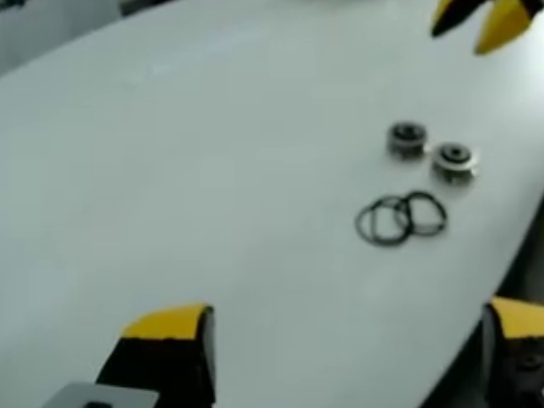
### I'd like the distance from the camera to the spot at (x=219, y=293).
Options: 25.8 cm | 4.0 cm | 7.5 cm | 13.9 cm
25.8 cm

### So how far away from us is the spot at (x=370, y=336) in this picture?
Options: 21.5 cm | 14.9 cm
21.5 cm

### Please determine how far apart the spot at (x=191, y=329) and the spot at (x=370, y=336) are.
Options: 27.2 cm | 14.8 cm | 49.9 cm | 8.0 cm
14.8 cm

